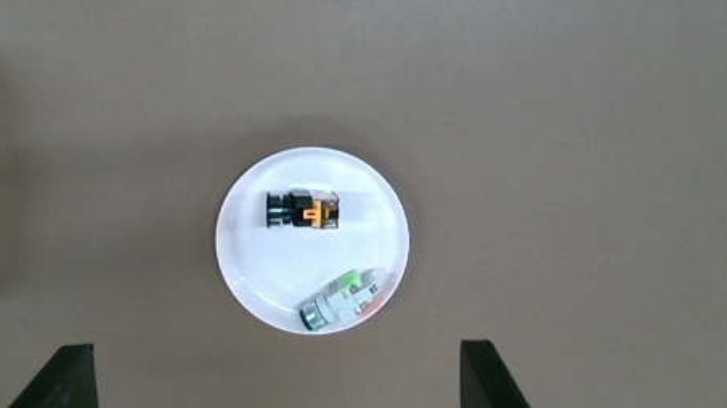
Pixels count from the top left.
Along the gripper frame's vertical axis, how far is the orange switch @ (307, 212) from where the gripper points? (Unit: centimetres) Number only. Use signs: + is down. 6.4
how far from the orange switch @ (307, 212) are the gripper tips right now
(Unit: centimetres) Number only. 40.1
